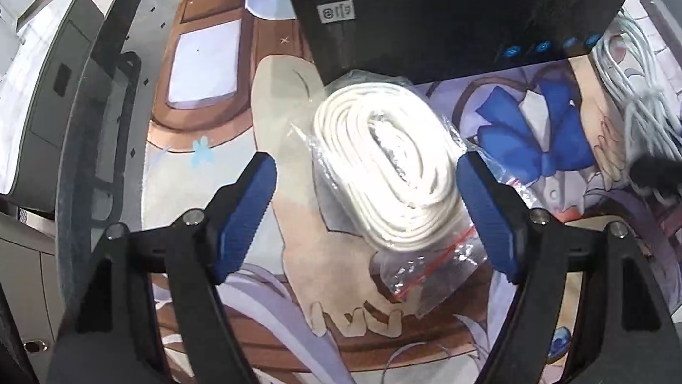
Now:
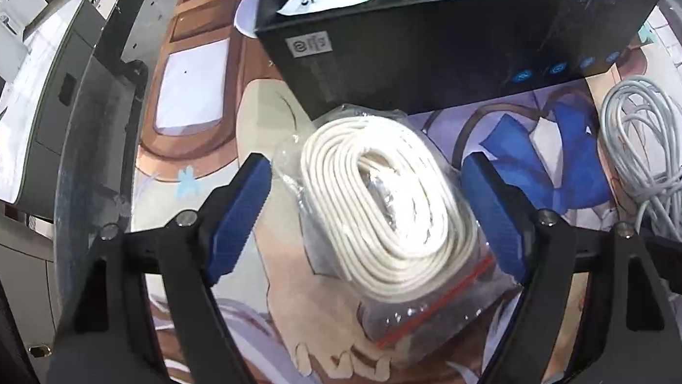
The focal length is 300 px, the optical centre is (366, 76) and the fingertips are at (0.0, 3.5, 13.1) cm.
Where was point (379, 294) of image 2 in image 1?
[392, 244]
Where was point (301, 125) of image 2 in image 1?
[314, 92]
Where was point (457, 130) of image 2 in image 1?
[455, 99]
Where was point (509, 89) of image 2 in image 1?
[500, 63]
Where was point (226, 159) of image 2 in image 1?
[242, 127]
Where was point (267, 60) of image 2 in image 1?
[280, 38]
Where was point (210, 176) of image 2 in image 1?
[225, 145]
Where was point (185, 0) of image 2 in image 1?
out of view
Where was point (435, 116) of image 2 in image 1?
[435, 86]
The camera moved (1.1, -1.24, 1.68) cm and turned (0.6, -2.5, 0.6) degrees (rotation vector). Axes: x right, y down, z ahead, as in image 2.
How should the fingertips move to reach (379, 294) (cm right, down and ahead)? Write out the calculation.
Match in image 1: (392, 244)
Lens distortion: too large to triangulate
Depth ≈ 9.1 cm
Right of the camera ≈ 0.5 cm
Down from the camera ≈ 8.1 cm
From the fingertips = (right, down, depth) - fingertips = (0.5, 8.1, 9.1) - (0.0, 3.5, 13.1) = (0.5, 4.6, -4.0) cm
Between the fingers? no
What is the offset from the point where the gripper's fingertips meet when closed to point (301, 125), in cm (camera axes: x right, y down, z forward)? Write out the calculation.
Match in image 1: (314, 92)
Lens distortion: small
With the camera's turn undone = (314, 92) rotated by (-0.6, 2.5, -0.6) degrees = (328, 96)
Disparity in y = 96 - 125 = -29 px
Pixels from centre = 96 - 76 = 20 px
Depth = (focal length · move down - pixels from centre · move ahead) / disparity = (300 · (-1.24) - 20 · 1.68) / (-29) = (-372 - 33.6) / (-29) = -405.6 / (-29) = 14.0 cm
Right of the camera ≈ -3.2 cm
Down from the camera ≈ 2.4 cm
From the fingertips = (right, down, depth) - fingertips = (-3.2, 2.4, 14.0) - (0.0, 3.5, 13.1) = (-3.2, -1.1, 0.9) cm
Between the fingers? maybe
